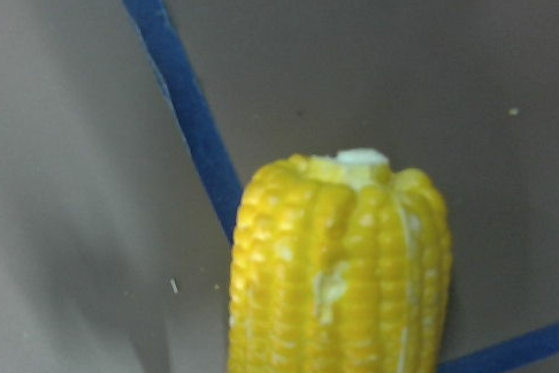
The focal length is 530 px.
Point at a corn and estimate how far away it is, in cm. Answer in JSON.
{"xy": [341, 265], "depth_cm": 10.7}
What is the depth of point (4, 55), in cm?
14.3
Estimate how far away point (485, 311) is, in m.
0.159
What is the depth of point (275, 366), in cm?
11.5
